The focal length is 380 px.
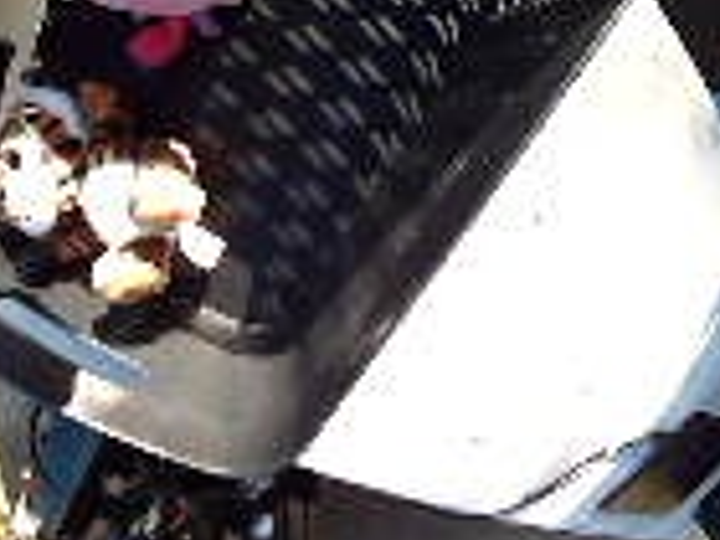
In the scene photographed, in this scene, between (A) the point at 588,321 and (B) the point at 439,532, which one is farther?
(B) the point at 439,532

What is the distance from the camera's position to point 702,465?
1.810 feet

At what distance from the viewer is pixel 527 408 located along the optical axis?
402mm

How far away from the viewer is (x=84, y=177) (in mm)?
196

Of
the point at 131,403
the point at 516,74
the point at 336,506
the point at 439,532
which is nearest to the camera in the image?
the point at 516,74

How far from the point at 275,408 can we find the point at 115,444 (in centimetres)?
35.1

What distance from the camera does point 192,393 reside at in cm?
22.5

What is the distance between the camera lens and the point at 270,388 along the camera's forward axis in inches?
9.77

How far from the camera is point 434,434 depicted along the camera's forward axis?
0.40m

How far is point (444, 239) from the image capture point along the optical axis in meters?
0.16

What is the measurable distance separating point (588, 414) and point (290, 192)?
17.39 inches

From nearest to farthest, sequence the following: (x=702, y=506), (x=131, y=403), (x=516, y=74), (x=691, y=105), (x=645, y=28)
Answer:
(x=516, y=74), (x=131, y=403), (x=645, y=28), (x=691, y=105), (x=702, y=506)

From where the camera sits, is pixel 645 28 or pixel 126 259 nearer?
pixel 126 259

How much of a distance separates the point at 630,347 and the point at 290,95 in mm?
450

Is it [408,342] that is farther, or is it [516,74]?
[408,342]

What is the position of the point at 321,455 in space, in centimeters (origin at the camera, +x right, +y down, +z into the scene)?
(-4.3, 19.7, 39.0)

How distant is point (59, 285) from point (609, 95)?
45.8 centimetres

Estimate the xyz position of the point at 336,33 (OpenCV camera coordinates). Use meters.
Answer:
(-0.018, -0.159, 0.235)

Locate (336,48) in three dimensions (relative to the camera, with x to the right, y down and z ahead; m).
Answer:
(-0.018, -0.149, 0.239)

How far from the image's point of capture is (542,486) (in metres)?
0.47

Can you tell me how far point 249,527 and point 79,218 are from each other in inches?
26.49

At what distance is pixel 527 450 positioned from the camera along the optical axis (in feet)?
1.42

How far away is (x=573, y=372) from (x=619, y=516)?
1.697 feet
